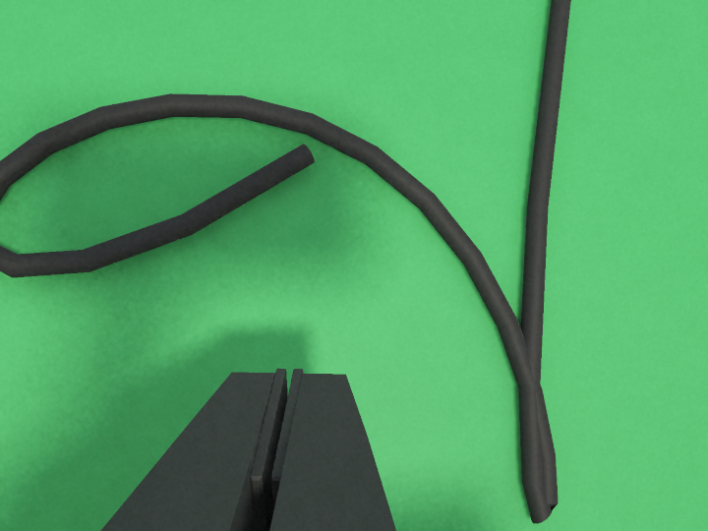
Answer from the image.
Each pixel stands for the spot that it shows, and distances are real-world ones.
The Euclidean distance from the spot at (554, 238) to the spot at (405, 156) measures 3.4 centimeters.
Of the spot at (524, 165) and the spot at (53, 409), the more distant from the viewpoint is the spot at (524, 165).
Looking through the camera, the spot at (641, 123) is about 12.7 centimeters away.
